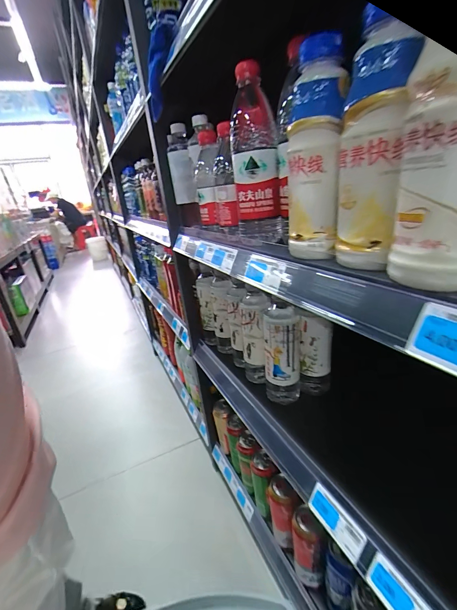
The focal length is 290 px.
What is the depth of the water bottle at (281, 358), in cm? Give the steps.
Edges: (280, 300), (284, 405)
Real size: about 19.3 cm
Size in pixels = sqrt((284 - 280)^2 + (405 - 300)^2) = 105 px
Distance from the camera = focal length * real size / size in pixels = 290 * 19.3 / 105 = 53.3 cm
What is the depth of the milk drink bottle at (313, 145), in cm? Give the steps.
Edges: (324, 31), (305, 260)
Real size: about 22.8 cm
Size in pixels = sqrt((324 - 305)^2 + (260 - 31)^2) = 230 px
Distance from the camera = focal length * real size / size in pixels = 290 * 22.8 / 230 = 28.7 cm
